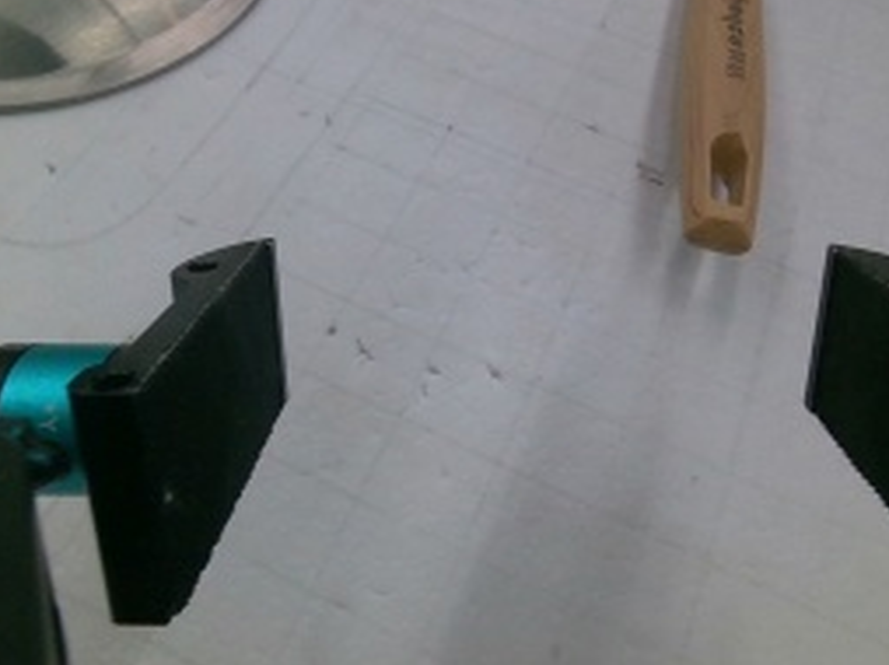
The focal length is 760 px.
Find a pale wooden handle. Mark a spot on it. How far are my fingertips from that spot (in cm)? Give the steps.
Where the fingertips would meet: at (537, 302), depth: about 11.4 cm
Pale wooden handle: at (722, 78), depth: about 19.8 cm
Ahead = object depth - fingertip depth = 19.8 - 11.4 = 8.4 cm
Right of the fingertips: about 5.5 cm
Down from the fingertips: about -5.3 cm
Straight-line distance = sqrt(ahead^2 + right^2 + down^2) = sqrt(8.4^2 + 5.5^2 + (-5.3)^2) = 11.4 cm
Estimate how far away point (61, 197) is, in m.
0.188
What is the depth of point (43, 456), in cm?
7.1
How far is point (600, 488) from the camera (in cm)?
16.4
